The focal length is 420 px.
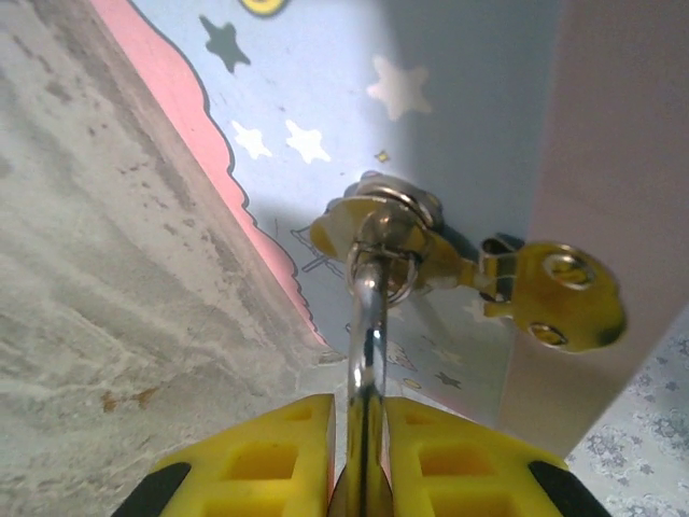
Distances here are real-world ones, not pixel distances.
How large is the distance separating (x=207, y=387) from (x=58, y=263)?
0.158ft

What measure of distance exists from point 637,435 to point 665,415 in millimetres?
46

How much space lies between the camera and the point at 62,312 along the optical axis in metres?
0.066

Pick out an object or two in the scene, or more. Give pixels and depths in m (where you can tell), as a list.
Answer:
- brass hasp plate (560, 296)
- thin silvery shackle (366, 324): 0.061 m

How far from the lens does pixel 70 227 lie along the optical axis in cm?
6.3

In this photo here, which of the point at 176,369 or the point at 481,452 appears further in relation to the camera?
the point at 176,369

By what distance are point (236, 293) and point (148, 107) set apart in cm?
4.5

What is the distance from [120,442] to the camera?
8.3 cm

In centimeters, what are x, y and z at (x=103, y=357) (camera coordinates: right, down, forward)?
(-4.4, 1.7, 7.4)

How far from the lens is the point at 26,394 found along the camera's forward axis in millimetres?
65

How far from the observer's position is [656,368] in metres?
0.583

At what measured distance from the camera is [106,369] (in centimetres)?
7.6

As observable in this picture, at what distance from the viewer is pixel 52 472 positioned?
7.3 centimetres

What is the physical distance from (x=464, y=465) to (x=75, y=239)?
0.236 ft

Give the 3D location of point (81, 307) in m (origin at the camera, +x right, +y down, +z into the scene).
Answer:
(-0.044, 0.008, 0.068)

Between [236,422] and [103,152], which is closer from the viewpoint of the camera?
[103,152]

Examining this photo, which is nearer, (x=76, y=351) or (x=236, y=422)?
(x=76, y=351)

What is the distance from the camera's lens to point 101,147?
2.47 inches
